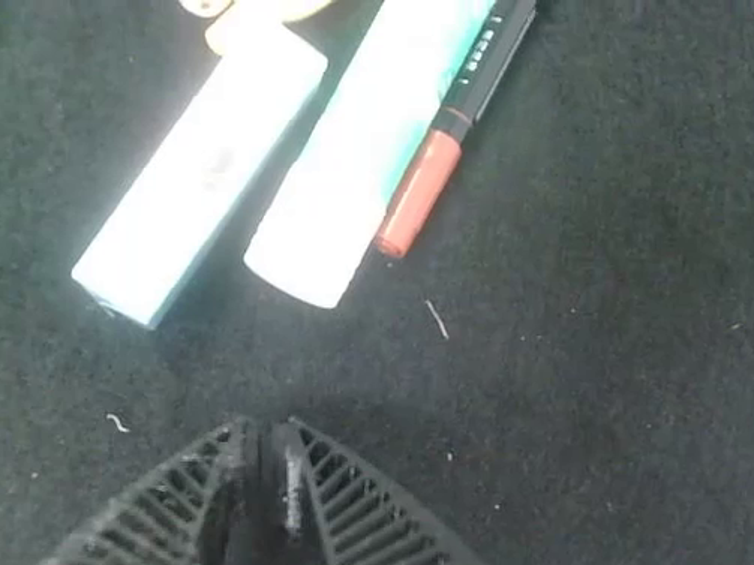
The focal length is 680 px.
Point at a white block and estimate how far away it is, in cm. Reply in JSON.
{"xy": [200, 173], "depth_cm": 12.5}
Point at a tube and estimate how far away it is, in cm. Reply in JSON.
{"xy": [351, 149], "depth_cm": 13.1}
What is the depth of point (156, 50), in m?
0.141
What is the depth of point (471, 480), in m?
0.148
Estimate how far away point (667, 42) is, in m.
0.162
